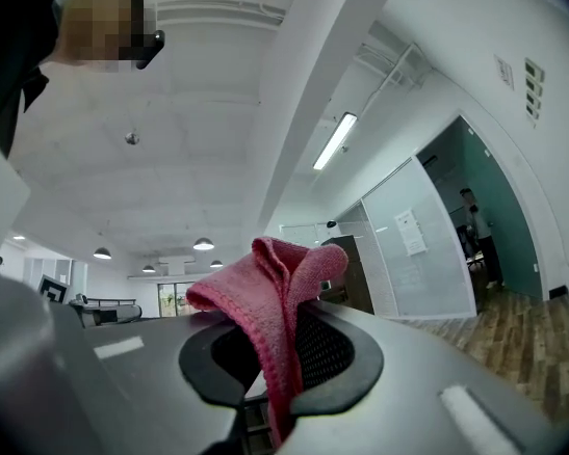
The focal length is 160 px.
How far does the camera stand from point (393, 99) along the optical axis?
1.671 meters

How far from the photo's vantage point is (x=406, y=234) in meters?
1.925

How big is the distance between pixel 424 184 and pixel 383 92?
5.430ft

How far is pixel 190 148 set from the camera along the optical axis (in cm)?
242.2

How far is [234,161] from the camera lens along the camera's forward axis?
2969mm

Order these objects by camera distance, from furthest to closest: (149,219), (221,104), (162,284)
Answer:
(162,284)
(149,219)
(221,104)

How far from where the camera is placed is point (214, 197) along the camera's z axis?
150.68 inches

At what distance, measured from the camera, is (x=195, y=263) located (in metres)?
5.899

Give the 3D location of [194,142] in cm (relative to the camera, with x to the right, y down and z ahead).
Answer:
(-161.2, -149.3, 234.3)

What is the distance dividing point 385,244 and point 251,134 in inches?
114.84

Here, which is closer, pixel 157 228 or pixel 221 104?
pixel 221 104

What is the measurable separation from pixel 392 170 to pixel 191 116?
10.484 ft

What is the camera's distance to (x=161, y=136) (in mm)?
2011

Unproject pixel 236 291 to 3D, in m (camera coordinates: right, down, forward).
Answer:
(-0.027, 0.036, 0.083)

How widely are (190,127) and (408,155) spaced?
3350mm

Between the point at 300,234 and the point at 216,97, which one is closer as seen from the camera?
the point at 216,97

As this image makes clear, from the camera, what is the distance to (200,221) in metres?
4.700

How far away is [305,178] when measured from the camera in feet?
12.331

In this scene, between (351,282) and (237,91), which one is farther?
(237,91)

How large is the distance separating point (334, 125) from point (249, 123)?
1448mm

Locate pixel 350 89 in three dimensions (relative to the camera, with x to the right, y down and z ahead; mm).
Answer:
(949, -2009, 1712)

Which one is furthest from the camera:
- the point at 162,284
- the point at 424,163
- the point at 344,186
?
the point at 162,284

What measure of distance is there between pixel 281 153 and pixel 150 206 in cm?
416.9
